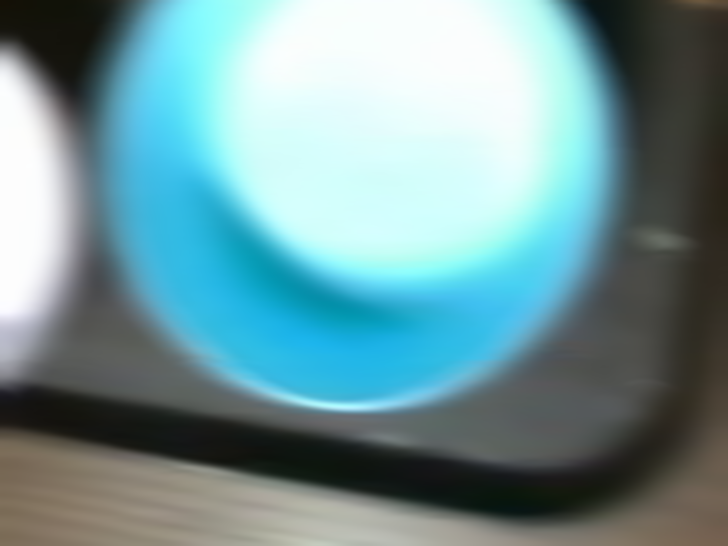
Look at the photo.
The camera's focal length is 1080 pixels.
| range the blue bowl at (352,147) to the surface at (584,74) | 7.2 centimeters. |
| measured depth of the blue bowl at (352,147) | 29.6 centimeters. |
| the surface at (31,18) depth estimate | 31.2 centimeters. |
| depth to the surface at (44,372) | 32.2 centimeters. |
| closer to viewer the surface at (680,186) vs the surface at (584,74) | The surface at (584,74). |
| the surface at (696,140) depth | 28.8 centimeters. |
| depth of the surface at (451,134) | 29.0 centimeters. |
